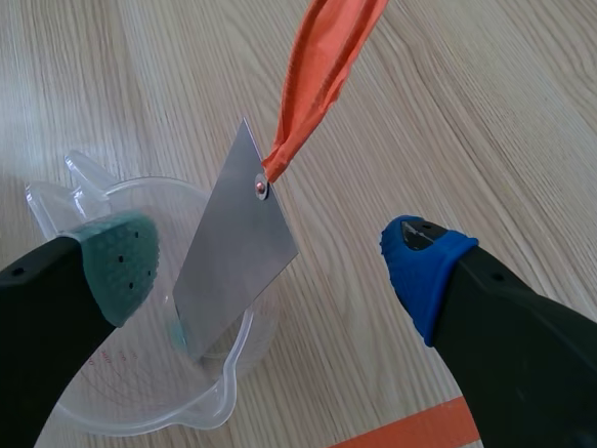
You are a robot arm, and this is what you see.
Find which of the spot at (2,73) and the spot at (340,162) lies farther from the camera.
It's the spot at (2,73).
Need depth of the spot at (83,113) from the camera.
Maybe 29.6 cm.
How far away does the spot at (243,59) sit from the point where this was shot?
Somewhere near 28.7 cm.
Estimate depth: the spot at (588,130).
It's about 22.9 cm away.
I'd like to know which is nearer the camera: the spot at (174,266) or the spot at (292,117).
The spot at (292,117) sits closer.
